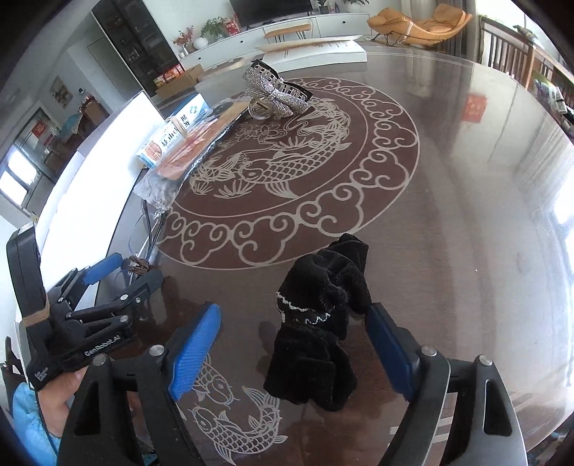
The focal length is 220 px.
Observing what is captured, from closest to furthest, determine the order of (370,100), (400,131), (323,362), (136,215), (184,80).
(323,362) → (400,131) → (370,100) → (136,215) → (184,80)

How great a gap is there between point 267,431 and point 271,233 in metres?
0.158

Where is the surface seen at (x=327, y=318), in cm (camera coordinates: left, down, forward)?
(-2.1, 4.1, 11.9)

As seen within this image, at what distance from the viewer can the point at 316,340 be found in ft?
0.369

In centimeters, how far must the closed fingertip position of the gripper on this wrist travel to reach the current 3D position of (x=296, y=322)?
1.2

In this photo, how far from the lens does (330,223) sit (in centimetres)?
17.3

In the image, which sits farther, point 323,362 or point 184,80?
point 184,80

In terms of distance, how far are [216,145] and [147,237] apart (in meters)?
0.149

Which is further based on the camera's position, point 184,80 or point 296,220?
point 184,80

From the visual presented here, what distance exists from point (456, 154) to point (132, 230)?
40.1 centimetres

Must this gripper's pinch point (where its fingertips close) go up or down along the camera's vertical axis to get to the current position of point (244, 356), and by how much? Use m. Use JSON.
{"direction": "down", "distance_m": 0.044}

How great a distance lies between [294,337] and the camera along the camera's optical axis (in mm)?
114

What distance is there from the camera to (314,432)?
11.1 centimetres

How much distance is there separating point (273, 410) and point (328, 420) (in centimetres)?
3.9

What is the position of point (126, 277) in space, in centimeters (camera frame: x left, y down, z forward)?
(19.5, 3.7, 20.9)

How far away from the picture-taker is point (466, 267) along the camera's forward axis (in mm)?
128

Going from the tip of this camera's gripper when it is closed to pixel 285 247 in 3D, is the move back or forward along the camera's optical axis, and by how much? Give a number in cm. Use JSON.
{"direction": "forward", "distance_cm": 4.5}

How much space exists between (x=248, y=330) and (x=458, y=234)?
18.1cm

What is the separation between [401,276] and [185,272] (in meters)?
0.184

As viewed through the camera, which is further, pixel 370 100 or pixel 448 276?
pixel 370 100

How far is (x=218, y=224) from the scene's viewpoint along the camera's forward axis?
0.203 metres

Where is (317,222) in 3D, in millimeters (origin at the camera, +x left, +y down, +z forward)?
(-22, -20, 177)

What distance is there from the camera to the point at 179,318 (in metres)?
0.172

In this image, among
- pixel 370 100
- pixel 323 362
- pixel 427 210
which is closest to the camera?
pixel 323 362

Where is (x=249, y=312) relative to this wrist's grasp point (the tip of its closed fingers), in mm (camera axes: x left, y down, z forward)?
(32, 13, 30)

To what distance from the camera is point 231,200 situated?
0.691ft

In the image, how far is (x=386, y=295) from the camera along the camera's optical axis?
13.9 centimetres
